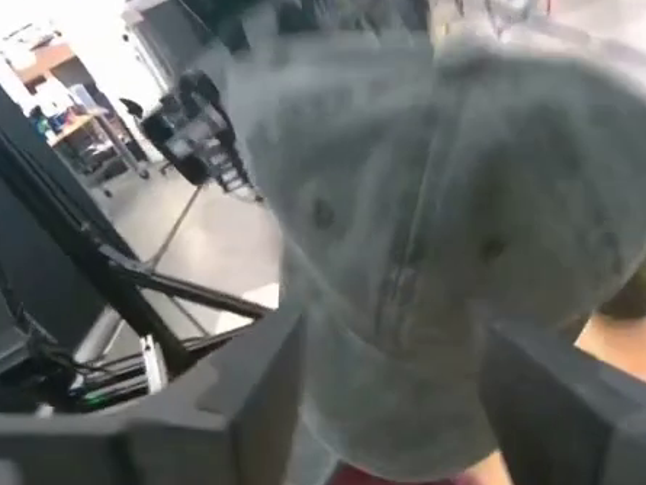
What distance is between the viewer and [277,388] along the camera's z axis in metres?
0.08

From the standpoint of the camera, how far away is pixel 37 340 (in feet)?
2.66

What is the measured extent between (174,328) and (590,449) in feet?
2.52

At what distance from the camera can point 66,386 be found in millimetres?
846

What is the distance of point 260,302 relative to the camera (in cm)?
71.9

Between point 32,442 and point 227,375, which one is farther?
point 227,375

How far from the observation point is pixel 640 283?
45.7cm

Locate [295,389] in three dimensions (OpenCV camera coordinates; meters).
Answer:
(-0.005, 0.028, 0.089)

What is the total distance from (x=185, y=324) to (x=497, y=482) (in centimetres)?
54.6

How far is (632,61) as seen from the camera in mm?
2875

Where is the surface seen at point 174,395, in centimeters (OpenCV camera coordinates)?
(-2.0, 2.0, 6.4)

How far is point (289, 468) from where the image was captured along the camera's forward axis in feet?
1.50

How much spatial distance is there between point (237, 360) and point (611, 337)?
0.54m

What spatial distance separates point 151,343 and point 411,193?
69.3 cm

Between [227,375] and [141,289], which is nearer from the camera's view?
[227,375]

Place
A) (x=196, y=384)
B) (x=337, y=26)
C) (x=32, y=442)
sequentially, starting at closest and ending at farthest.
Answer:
1. (x=32, y=442)
2. (x=196, y=384)
3. (x=337, y=26)

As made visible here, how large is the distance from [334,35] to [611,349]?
1.419 ft

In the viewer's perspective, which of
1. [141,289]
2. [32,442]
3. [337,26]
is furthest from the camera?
[141,289]

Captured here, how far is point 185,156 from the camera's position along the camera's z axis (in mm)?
309

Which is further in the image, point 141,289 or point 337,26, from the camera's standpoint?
point 141,289

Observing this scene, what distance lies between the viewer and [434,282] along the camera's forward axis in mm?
136

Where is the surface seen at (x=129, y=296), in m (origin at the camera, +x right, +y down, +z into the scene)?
(-0.282, 0.080, 0.704)

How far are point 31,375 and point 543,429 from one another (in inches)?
35.85
